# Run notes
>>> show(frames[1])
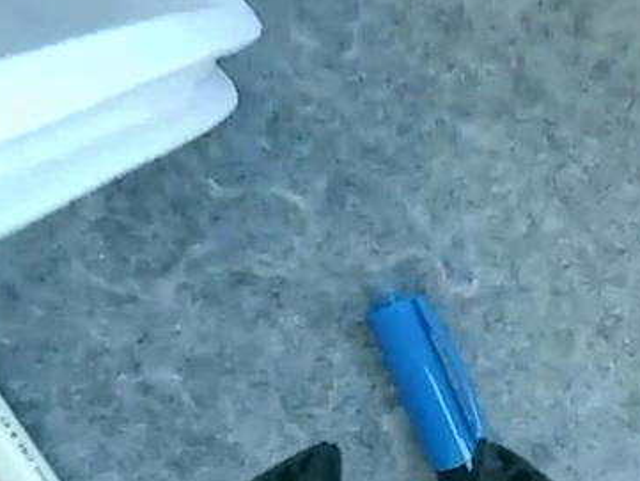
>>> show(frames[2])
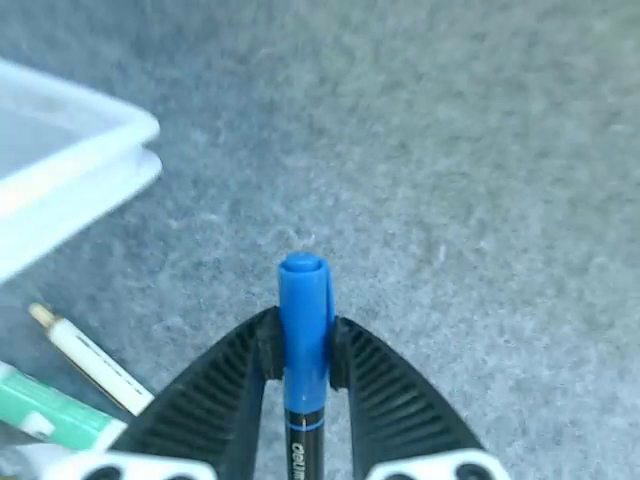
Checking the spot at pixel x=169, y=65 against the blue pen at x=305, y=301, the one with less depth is the blue pen at x=305, y=301.
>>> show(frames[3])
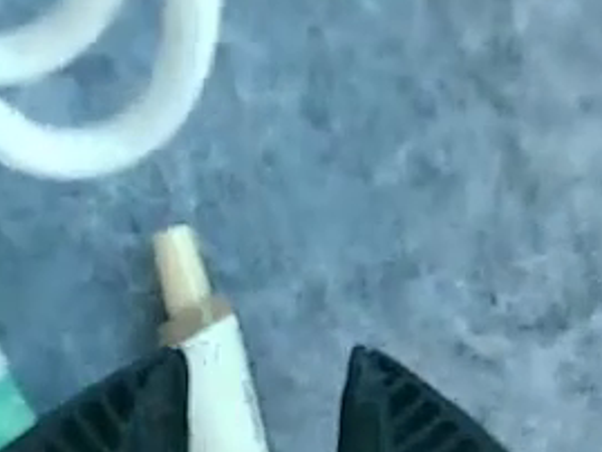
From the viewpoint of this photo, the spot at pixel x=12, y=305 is 13.7 cm away.
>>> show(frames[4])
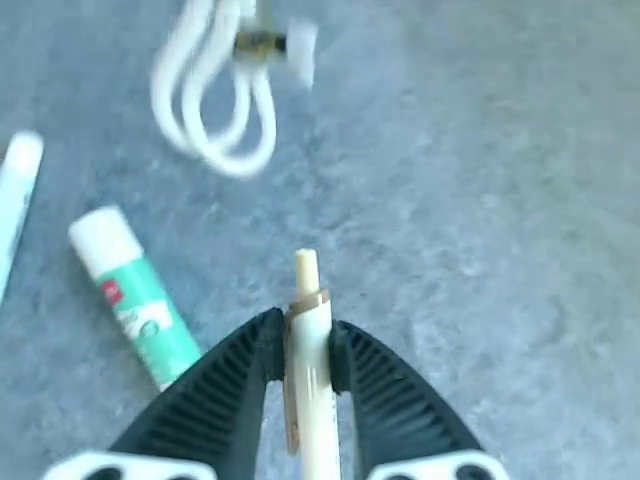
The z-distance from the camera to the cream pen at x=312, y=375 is 12.5 cm.
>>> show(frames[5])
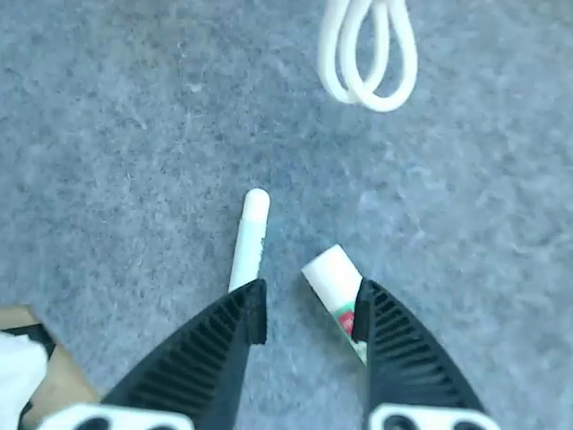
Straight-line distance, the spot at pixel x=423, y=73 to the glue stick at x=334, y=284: 11.0 cm.
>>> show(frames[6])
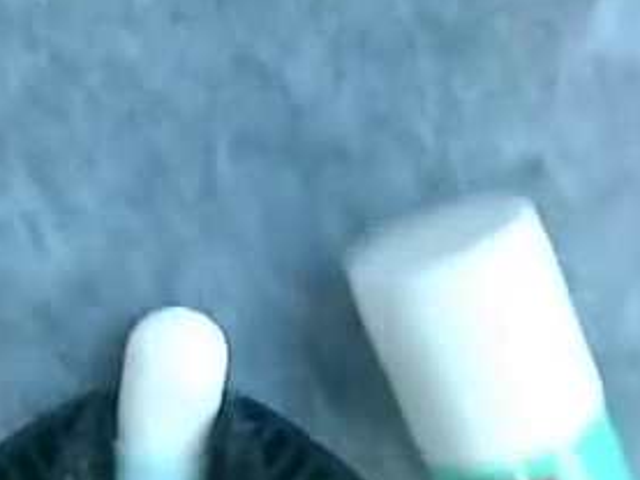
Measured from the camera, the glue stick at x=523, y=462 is 10.3 cm away.
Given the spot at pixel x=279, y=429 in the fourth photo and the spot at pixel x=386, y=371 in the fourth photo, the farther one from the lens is the spot at pixel x=279, y=429 in the fourth photo.
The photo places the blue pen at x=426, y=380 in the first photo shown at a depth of 17.5 cm.
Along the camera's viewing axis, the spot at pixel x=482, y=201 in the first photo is 18.9 cm out.
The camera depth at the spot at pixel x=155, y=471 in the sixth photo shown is 11.2 cm.
